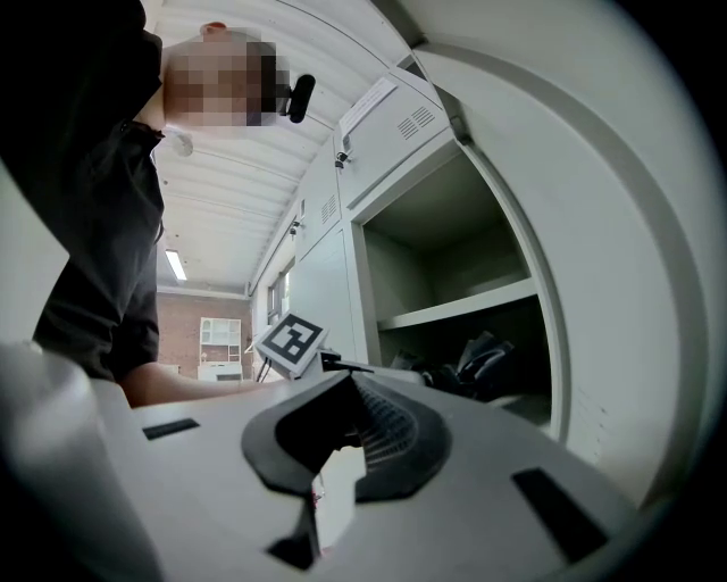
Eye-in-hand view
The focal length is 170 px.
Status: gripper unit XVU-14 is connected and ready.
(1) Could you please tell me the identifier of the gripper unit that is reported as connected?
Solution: It is XVU-14.
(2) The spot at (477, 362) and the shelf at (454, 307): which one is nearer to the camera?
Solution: spot at (477, 362)
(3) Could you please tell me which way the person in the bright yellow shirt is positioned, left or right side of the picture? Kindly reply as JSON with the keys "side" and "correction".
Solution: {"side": "left", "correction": "The person's shirt is black, not bright yellow."}
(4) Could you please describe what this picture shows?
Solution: A fisheye view from a gripper shows a person with a blurred face beside pale metal lockers, one of them open with dark items inside, in a room with a white ceiling and a brick wall.
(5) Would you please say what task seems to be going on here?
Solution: Someone seems to be using a gripper to put something into or take something out of a locker.
